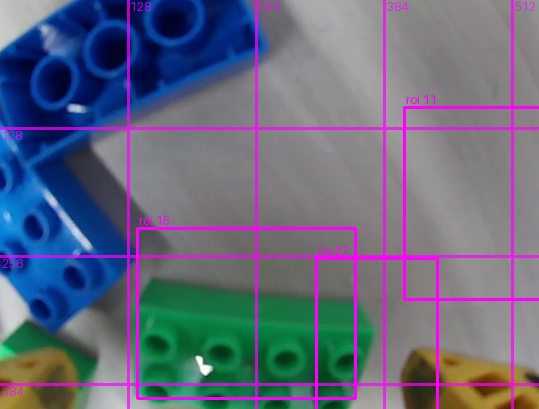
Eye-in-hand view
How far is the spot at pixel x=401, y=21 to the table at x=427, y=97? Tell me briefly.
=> ~0.9 inches
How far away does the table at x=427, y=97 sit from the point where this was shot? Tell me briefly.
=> 3.9 inches.
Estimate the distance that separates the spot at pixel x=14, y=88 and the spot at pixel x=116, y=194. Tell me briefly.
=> Best guess: 1.7 inches.
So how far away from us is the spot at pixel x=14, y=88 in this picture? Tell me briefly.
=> About 2.9 inches.
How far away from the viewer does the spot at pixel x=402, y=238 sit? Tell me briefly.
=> 4.2 inches.
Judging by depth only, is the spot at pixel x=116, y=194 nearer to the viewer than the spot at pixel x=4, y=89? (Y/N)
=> N
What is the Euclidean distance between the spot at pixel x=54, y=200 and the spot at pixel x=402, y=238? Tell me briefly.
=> 3.8 inches or so.
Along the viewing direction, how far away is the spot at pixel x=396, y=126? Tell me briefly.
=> Around 4.0 inches.
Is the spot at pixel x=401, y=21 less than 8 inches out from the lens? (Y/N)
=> Y
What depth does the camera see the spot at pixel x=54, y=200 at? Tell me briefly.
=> Maybe 3.2 inches.
